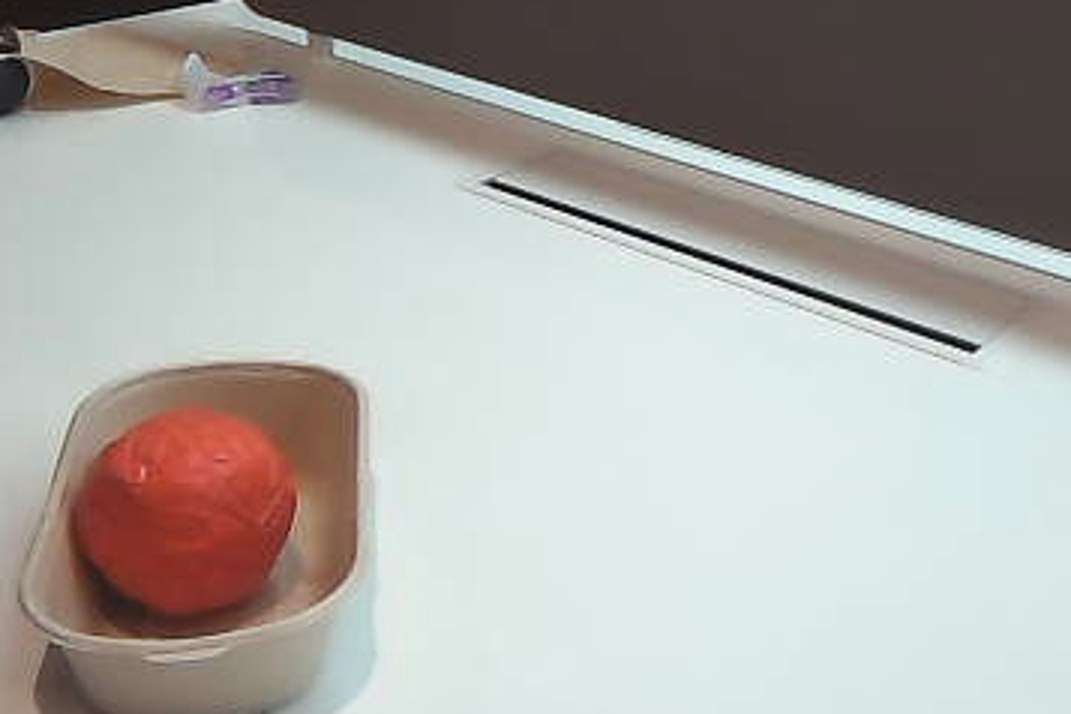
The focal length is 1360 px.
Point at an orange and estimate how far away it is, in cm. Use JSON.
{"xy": [184, 511], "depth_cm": 47.9}
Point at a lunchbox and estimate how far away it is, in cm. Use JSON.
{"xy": [322, 538], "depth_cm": 55.5}
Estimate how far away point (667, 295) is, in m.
0.803
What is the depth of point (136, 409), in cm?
57.5
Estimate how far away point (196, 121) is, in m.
1.022
